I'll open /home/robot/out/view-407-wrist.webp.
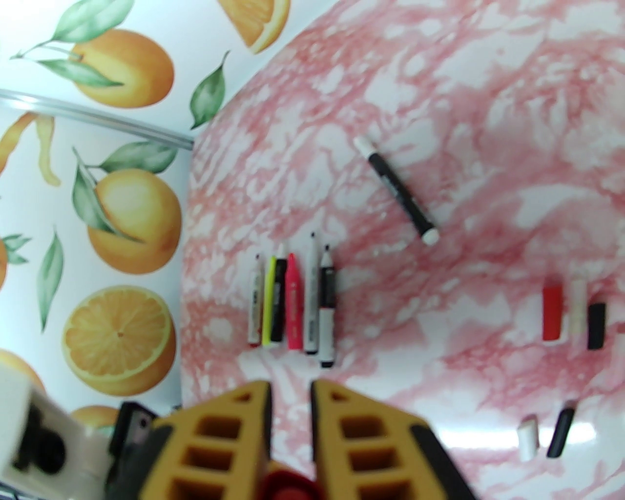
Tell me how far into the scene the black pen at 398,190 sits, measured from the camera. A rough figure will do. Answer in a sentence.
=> Looking through the camera, the black pen at 398,190 is about 282 mm away.
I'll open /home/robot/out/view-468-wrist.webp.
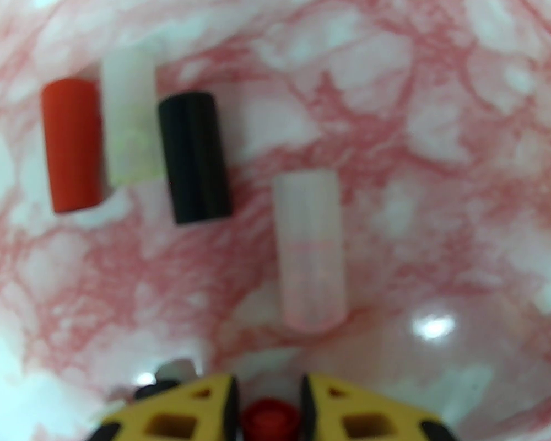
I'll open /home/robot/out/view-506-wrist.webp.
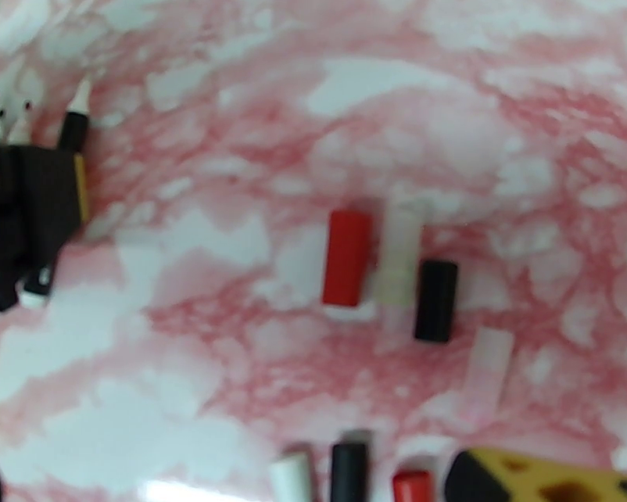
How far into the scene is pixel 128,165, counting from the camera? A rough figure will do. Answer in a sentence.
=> Pixel 128,165 appears at a camera distance of 260 mm.
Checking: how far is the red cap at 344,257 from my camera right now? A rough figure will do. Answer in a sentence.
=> The red cap at 344,257 sits 204 mm from the camera.
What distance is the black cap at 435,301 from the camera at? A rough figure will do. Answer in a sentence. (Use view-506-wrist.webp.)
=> The range from the camera to the black cap at 435,301 is 192 mm.
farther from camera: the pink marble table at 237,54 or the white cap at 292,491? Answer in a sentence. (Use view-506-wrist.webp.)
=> Checking the pink marble table at 237,54 against the white cap at 292,491, the farther from the camera turns out to be the pink marble table.
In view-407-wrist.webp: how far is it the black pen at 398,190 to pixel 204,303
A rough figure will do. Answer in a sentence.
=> Pixel 204,303 lies at a distance from the black pen at 398,190 of about 442 mm.
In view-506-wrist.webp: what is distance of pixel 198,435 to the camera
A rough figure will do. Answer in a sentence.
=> Looking through the camera, pixel 198,435 is about 225 mm away.
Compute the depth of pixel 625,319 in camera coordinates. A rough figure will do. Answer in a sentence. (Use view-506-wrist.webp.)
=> Pixel 625,319 lies at roughly 179 mm from the camera.
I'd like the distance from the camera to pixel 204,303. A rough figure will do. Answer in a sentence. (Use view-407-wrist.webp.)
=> The z-distance from the camera to pixel 204,303 is 594 mm.
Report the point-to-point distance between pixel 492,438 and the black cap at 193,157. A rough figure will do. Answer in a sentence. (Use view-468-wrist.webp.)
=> Pixel 492,438 and the black cap at 193,157 sit about 127 mm from each other.
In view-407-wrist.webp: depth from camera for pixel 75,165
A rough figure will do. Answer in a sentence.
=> From the lens, pixel 75,165 is about 671 mm away.
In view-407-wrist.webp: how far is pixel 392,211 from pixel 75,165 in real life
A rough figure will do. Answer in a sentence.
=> Measured in 3D, the distance from pixel 75,165 to pixel 392,211 is 761 mm.
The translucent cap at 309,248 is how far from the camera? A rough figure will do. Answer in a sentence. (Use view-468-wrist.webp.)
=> The distance between the lens and the translucent cap at 309,248 is 84 mm.
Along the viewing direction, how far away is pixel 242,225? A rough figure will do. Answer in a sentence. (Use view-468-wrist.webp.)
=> The picture puts pixel 242,225 at a depth of 95 mm.
